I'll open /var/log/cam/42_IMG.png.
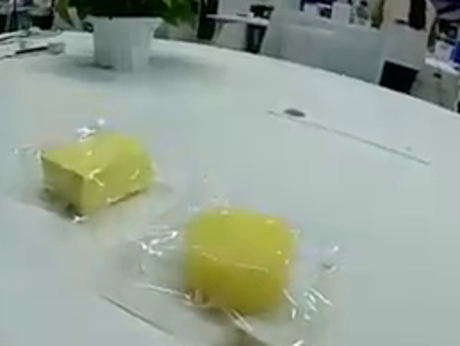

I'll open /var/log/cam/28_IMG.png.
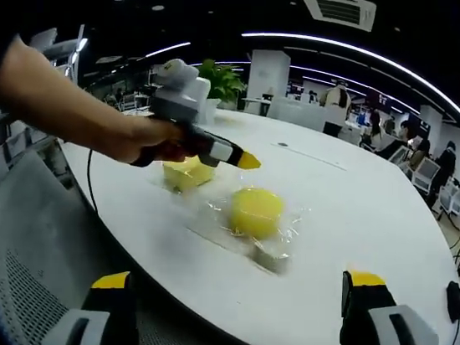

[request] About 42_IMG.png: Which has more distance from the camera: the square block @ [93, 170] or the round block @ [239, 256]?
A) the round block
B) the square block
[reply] B
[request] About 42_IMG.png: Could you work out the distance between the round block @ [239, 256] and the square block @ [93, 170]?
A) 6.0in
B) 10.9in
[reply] A
